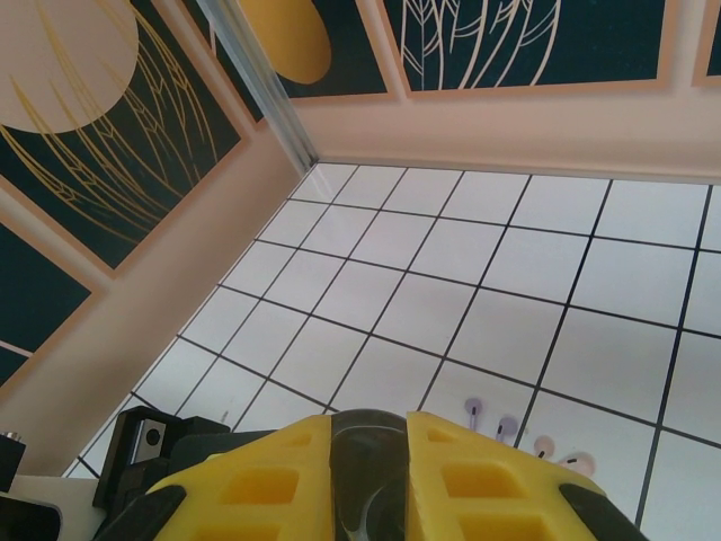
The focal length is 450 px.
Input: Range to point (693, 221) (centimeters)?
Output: About 47.5 centimeters from the camera.
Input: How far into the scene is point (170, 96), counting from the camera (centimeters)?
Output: 67.3 centimeters or so.
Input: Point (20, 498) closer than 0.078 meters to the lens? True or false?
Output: false
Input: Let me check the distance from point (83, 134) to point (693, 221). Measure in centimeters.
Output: It comes to 75.1 centimeters.
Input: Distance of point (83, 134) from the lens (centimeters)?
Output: It's about 59.1 centimeters away.
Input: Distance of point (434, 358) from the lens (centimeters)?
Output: I'd estimate 48.8 centimeters.
